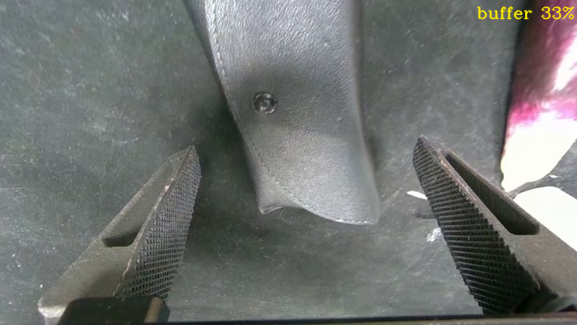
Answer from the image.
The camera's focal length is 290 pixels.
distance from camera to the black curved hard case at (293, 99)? 4.7in.
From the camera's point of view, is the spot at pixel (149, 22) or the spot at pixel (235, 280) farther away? The spot at pixel (235, 280).
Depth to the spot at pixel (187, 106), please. 5.6in.
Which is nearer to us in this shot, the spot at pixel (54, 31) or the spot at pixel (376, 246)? The spot at pixel (54, 31).
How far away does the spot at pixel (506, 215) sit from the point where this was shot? 3.2in.
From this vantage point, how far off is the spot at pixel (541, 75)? 6.0in.
